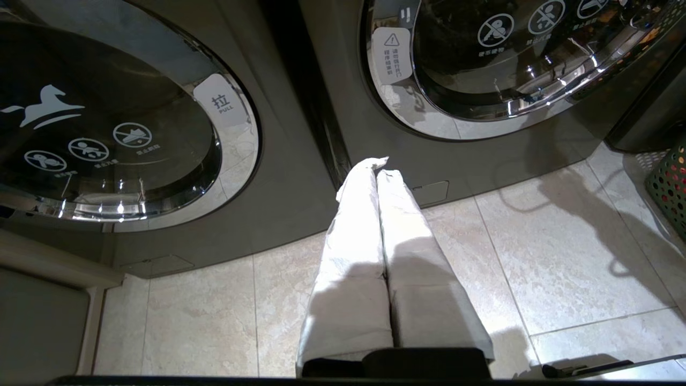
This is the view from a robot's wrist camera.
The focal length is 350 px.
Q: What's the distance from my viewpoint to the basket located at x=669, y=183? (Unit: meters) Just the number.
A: 0.825
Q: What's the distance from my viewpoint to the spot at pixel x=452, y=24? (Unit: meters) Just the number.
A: 0.508
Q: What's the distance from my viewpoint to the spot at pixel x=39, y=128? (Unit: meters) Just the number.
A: 0.525
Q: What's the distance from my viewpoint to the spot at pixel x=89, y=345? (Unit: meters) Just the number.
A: 1.048
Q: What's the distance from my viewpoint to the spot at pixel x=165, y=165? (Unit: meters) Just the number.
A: 0.659
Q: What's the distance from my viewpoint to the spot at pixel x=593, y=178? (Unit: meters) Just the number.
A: 0.969
